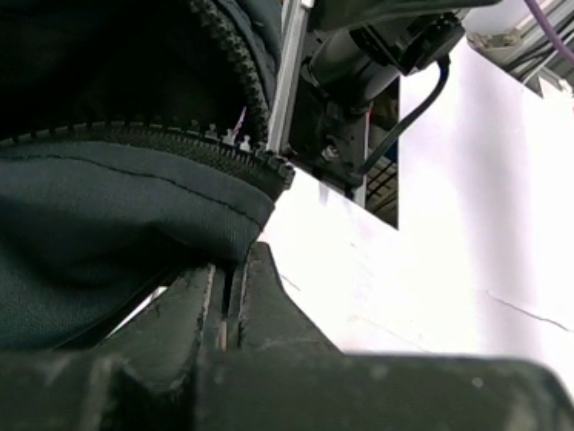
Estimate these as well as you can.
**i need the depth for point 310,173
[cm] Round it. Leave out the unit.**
45

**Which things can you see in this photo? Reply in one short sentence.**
I can see dark fabric with a zipper, black gripper jaws, a white surface, some black equipment and cables.

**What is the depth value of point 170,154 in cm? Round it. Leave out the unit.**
11

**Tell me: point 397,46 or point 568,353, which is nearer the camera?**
point 397,46

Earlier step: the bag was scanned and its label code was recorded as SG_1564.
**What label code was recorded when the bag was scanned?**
The recorded label code was SG_1564.

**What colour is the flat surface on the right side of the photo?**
The flat surface on the right is white.

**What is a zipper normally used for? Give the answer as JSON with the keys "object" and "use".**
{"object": "zipper", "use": "opening and closing bags, pockets or clothing"}

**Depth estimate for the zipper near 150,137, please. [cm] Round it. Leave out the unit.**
12

